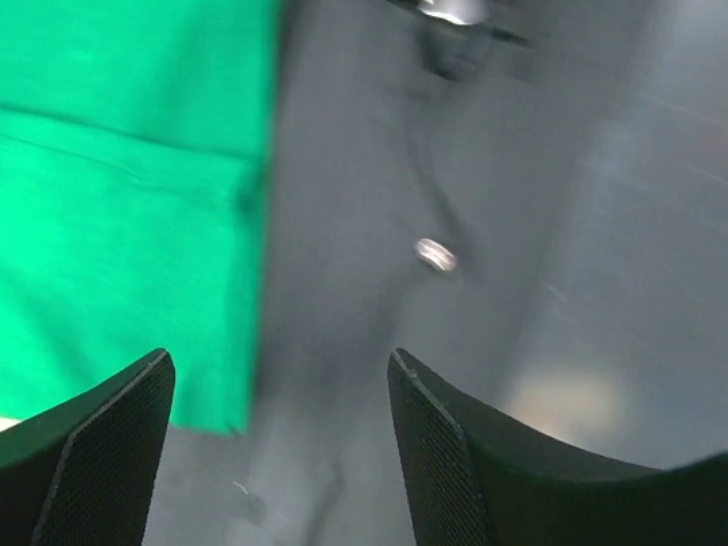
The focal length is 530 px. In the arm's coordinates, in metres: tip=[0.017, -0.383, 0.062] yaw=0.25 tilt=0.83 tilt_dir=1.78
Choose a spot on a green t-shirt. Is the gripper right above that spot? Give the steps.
Green t-shirt: at (70, 120)
Where the gripper would land: (277, 340)
Error right in the image ≈ -0.073 m
Error up in the image ≈ 0.079 m
Image right, in the arm's axes = (cos(yaw), sin(yaw)) = (cos(0.25), sin(0.25)) = (0.969, 0.247)
Image up, in the arm's axes = (-sin(yaw), cos(yaw)) = (-0.247, 0.969)
Move = error right * image right + error up * image up = -0.073 * (0.969, 0.247) + 0.079 * (-0.247, 0.969) = (-0.090, 0.059) m
New position = tip + move = (0.017, -0.383) + (-0.090, 0.059) = (-0.073, -0.324) m
Distance to move = sqrt((-0.090)^2 + 0.059^2) = 0.108 m
Lined up (within 0.02 m)? 0.108 >= 0.02, so no
